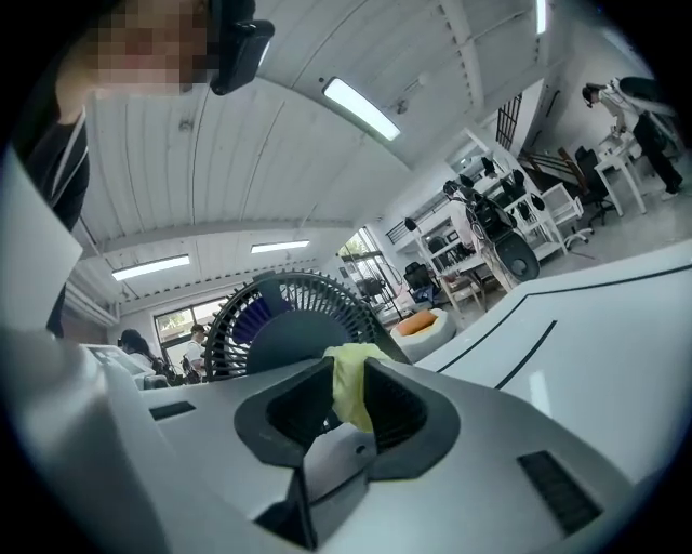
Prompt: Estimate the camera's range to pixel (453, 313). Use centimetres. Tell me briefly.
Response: Pixel (453, 313) sits 241.7 cm from the camera.

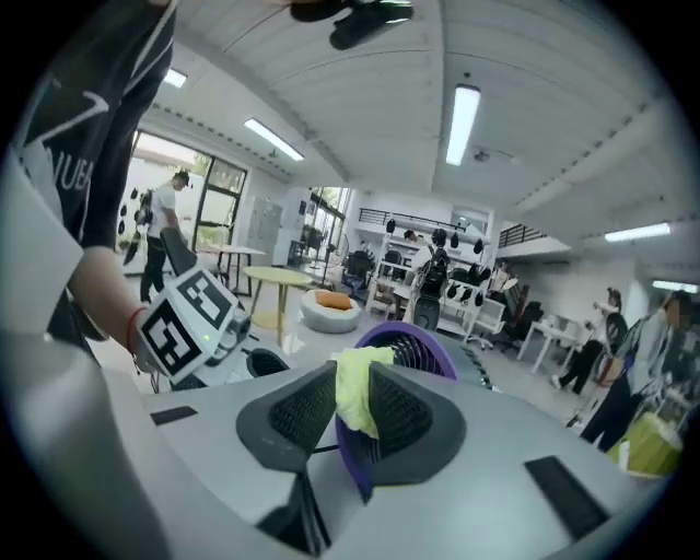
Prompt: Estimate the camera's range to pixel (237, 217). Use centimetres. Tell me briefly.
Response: Pixel (237, 217) sits 347.3 cm from the camera.

